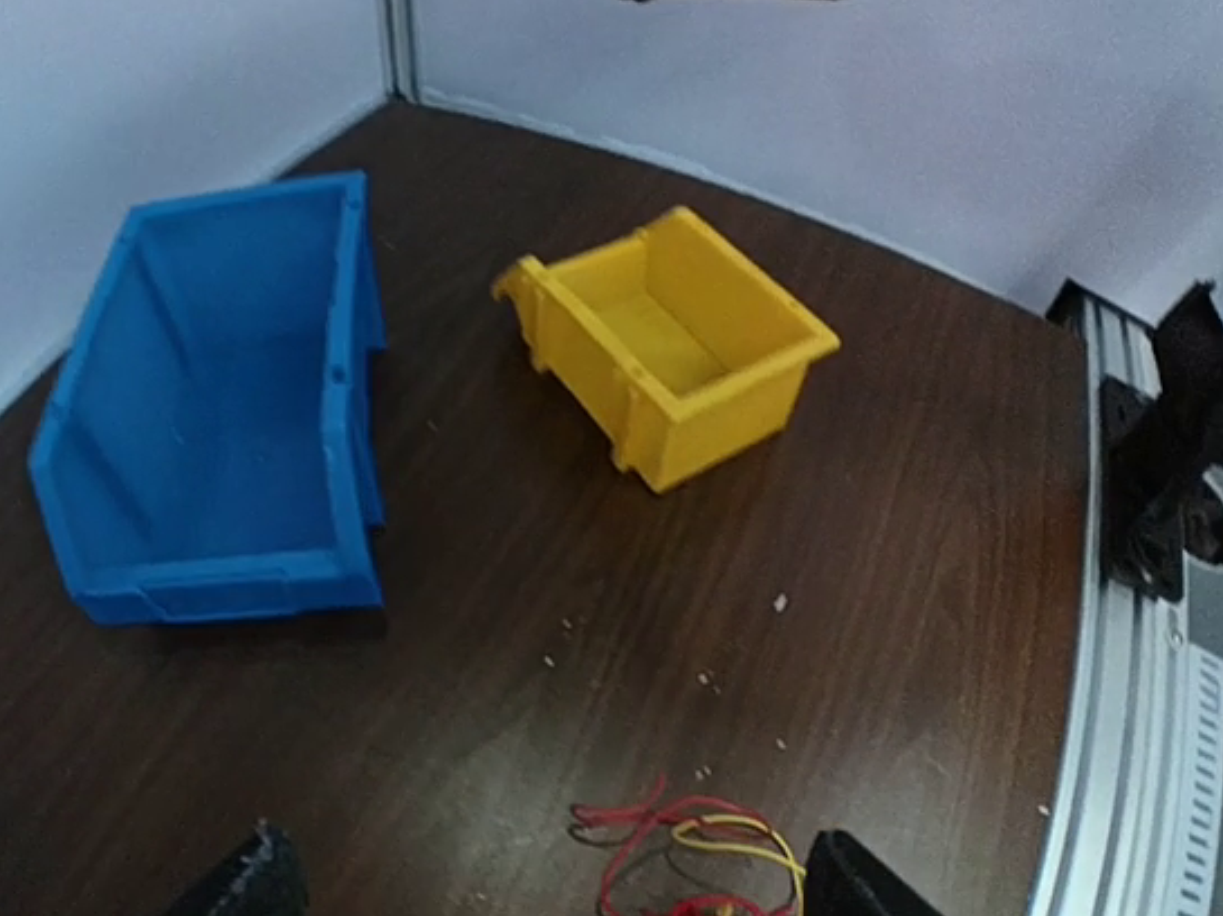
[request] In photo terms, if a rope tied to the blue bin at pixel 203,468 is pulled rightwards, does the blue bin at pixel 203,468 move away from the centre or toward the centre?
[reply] toward the centre
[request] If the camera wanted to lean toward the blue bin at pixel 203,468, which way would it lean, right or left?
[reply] left
